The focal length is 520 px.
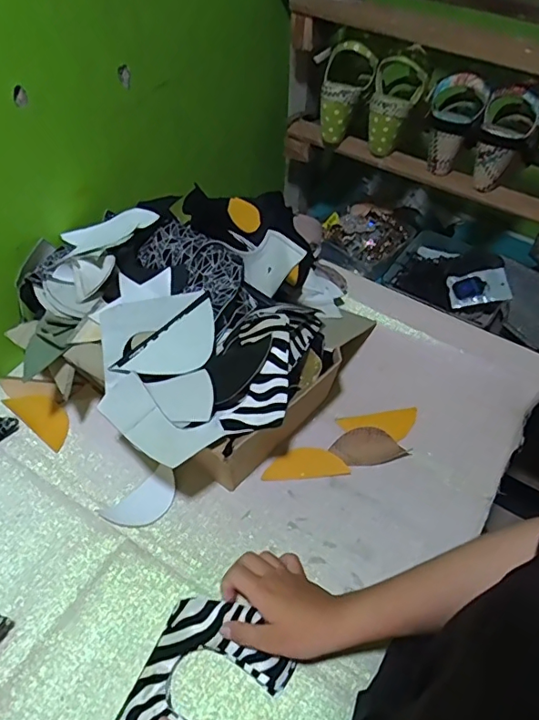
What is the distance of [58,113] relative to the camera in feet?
1.875

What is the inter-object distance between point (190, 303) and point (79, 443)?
0.222 metres

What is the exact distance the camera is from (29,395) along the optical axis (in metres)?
0.662

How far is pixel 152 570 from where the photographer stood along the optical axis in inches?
21.71

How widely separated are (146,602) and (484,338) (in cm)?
55.2

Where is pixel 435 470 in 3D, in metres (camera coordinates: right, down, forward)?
(0.202, 0.134, 0.628)

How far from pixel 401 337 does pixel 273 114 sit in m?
0.497

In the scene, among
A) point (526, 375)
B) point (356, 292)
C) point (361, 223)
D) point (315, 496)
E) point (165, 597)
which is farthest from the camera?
point (361, 223)

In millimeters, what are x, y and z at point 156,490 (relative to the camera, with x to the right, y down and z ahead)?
(-132, 152, 601)

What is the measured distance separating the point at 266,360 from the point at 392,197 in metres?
0.786

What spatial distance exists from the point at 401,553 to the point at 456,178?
54.9cm

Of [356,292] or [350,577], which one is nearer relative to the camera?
[350,577]

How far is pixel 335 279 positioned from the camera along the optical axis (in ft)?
2.505

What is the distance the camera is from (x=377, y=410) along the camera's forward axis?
0.683 metres

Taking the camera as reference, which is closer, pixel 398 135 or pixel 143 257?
pixel 143 257

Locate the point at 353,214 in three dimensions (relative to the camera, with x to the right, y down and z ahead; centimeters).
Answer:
(16.6, -28.5, 101.7)

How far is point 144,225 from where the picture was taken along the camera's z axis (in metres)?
0.632

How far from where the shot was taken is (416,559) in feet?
1.852

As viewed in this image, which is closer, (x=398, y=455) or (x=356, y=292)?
(x=398, y=455)

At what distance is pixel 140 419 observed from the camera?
528mm

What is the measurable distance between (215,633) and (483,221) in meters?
0.986

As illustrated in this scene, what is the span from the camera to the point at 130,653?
1.647ft

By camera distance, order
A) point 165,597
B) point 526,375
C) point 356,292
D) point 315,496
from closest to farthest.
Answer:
point 165,597 < point 315,496 < point 526,375 < point 356,292
